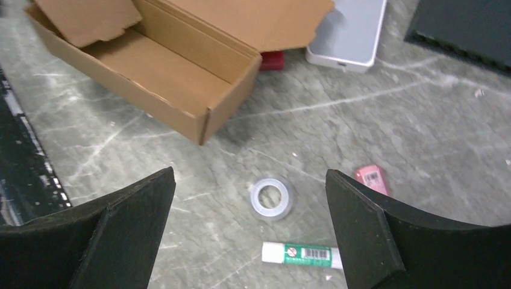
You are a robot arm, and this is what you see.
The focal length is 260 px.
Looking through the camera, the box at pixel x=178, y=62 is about 298 millimeters away.
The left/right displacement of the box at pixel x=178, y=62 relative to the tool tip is 89 millimeters left.
